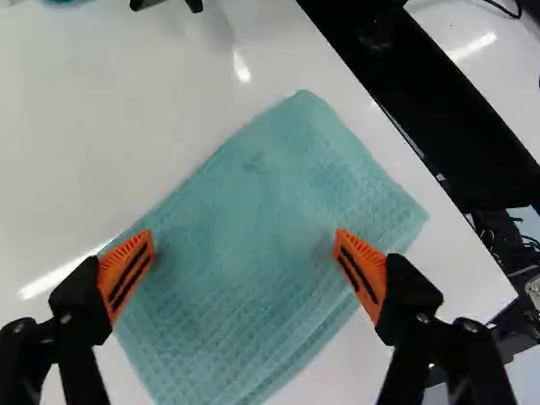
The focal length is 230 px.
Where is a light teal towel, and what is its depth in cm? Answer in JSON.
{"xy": [243, 294], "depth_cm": 17.9}
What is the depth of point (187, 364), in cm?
17.0
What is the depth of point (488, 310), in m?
0.18
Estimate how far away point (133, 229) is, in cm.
19.7
